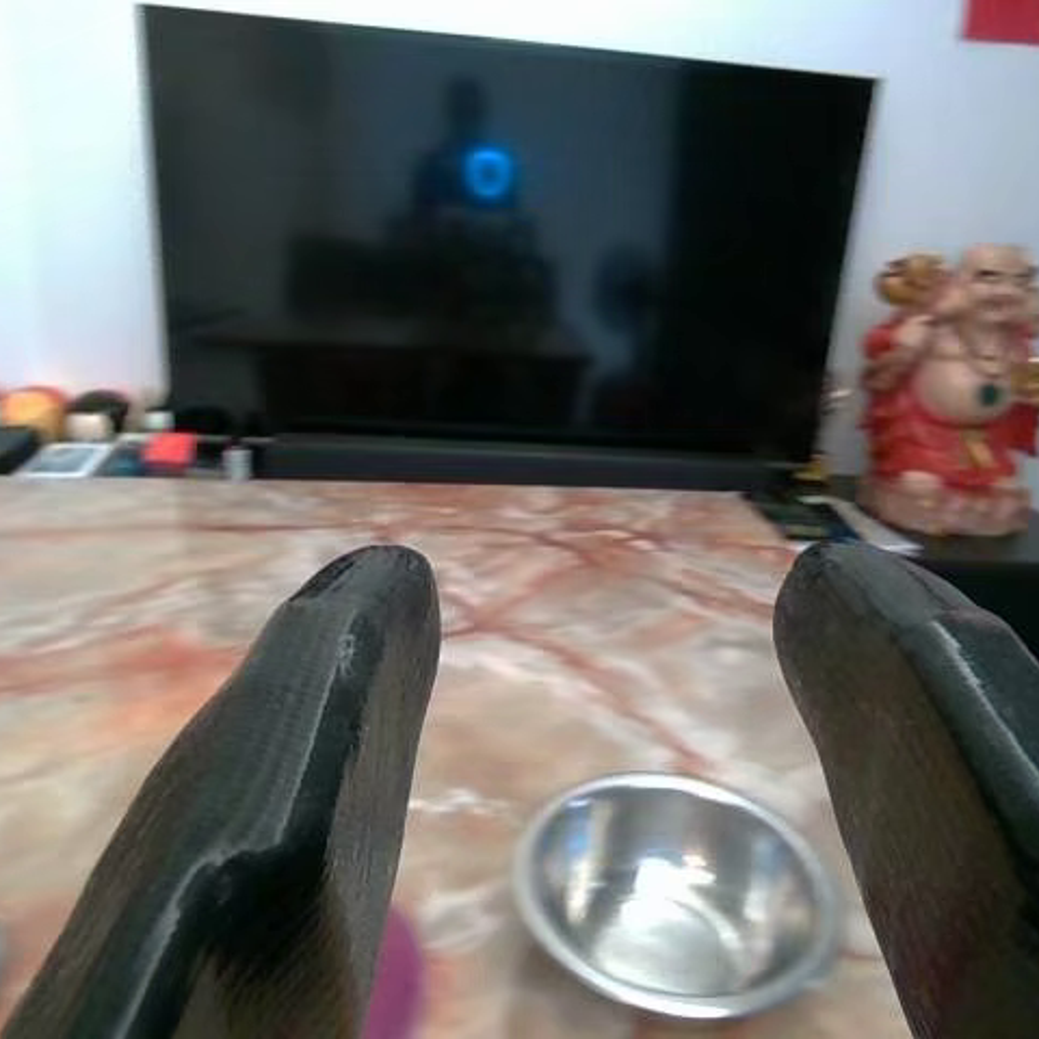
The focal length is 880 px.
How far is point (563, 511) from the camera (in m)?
0.89
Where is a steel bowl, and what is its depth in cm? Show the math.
Pixel: (685, 903)
Edge pixels: (516, 867), (837, 925)
Apparent size = √((837 − 516)² + (925 − 867)²) = 326 px
Real size ≈ 12.6 cm
Distance = focal length × real size ÷ apparent size = 880 × 12.6 ÷ 326 = 34.0 cm
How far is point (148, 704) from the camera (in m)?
0.51
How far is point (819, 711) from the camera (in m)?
0.09
